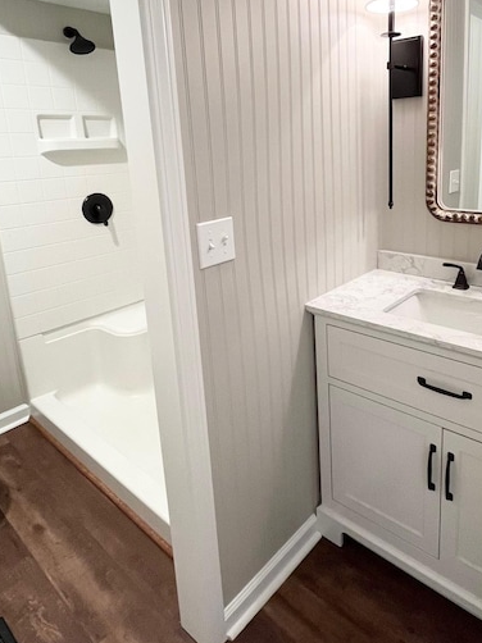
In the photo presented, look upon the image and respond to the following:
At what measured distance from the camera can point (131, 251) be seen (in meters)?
2.86

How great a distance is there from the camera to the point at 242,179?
3.88 feet

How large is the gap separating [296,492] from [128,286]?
1.72m

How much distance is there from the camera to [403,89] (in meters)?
1.46

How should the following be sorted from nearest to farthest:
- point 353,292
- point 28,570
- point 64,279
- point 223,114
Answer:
1. point 223,114
2. point 353,292
3. point 28,570
4. point 64,279

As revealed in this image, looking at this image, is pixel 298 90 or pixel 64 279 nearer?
pixel 298 90

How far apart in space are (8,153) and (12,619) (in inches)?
74.2

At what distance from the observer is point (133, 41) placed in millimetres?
905

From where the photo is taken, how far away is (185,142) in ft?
3.36

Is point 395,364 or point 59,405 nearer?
point 395,364

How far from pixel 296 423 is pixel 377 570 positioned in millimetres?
577

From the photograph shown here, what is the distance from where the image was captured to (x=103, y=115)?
2.52 metres

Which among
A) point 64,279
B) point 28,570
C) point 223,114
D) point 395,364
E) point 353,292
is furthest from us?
point 64,279

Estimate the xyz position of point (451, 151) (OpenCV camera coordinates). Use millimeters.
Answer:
(763, -613, 1452)

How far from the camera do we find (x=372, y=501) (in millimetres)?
1599

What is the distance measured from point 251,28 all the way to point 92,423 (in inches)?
82.9

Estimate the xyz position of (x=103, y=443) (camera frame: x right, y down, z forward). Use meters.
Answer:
(-0.61, 0.53, 2.33)

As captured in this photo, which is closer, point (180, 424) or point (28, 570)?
point (180, 424)

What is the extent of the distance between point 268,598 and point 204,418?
756mm

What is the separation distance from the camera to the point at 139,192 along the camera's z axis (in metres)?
1.06

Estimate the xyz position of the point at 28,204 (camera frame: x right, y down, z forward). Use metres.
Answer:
(-1.08, -0.63, 2.40)

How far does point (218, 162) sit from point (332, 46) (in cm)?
65

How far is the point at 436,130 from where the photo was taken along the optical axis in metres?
1.45
